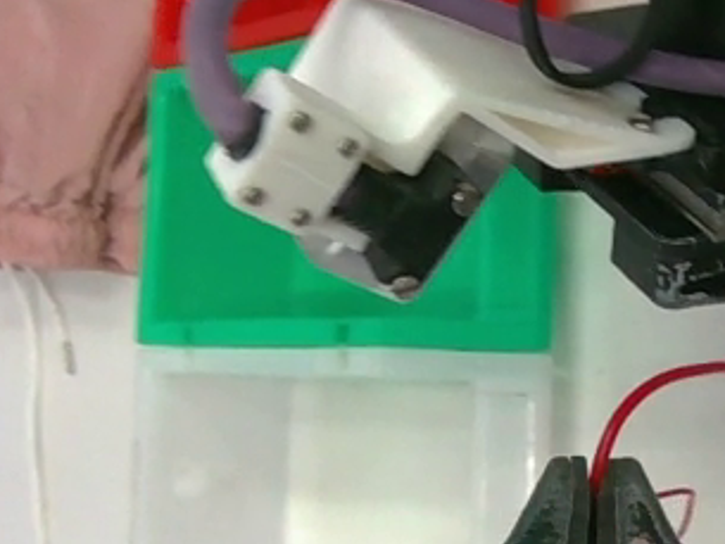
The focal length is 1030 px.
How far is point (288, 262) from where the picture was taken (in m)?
0.520

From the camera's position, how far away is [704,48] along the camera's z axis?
19.4cm

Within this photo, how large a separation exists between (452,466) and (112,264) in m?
0.253

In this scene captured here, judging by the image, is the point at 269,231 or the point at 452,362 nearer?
the point at 452,362

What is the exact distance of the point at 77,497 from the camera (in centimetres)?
63.4

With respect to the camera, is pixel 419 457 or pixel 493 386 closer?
pixel 493 386

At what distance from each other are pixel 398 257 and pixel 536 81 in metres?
0.042

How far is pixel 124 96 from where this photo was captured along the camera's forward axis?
57.2cm

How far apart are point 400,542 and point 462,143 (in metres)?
0.307

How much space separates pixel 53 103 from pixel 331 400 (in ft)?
0.765

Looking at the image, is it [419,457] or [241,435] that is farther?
[241,435]

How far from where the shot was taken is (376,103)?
0.187m

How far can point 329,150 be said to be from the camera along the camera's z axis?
18.8 cm

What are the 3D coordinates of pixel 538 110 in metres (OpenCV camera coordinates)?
(0.031, -0.029, 0.181)

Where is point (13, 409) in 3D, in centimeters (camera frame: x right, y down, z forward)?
(-20.7, 8.6, 69.0)

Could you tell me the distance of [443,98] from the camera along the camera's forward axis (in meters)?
0.177

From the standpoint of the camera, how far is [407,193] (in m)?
0.191
